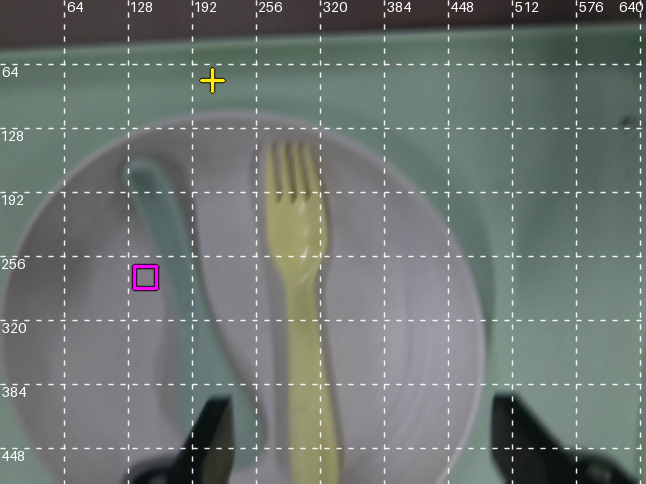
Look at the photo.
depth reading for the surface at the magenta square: 20.8 centimetres
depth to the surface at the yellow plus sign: 19.7 centimetres
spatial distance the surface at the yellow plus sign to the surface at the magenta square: 9.1 centimetres
